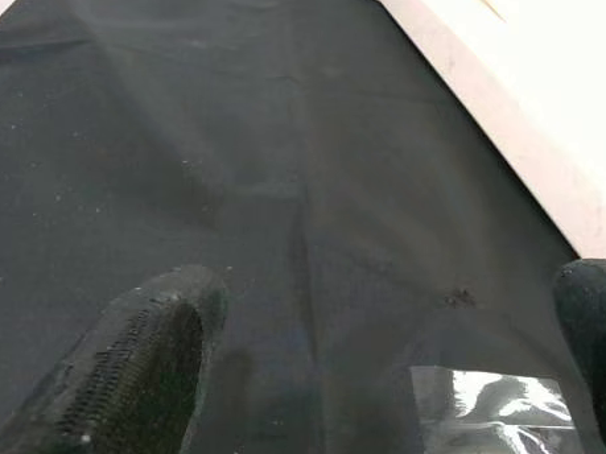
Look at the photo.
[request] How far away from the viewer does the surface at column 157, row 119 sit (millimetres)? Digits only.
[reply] 260
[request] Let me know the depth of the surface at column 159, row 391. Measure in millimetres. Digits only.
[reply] 75
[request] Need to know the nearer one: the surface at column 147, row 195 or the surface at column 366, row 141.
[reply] surface at column 147, row 195
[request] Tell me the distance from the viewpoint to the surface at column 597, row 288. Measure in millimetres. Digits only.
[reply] 83
